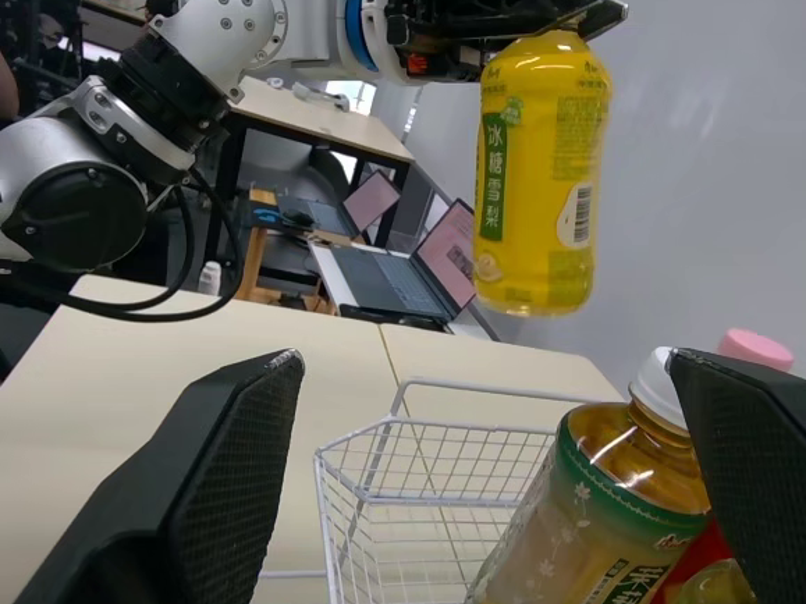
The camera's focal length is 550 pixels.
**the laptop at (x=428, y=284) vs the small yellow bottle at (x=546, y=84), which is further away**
the laptop

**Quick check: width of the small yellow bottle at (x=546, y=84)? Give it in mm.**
49 mm

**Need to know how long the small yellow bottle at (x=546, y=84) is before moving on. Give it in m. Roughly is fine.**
0.11 m

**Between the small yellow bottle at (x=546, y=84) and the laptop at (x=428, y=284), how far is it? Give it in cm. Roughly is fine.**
103 cm

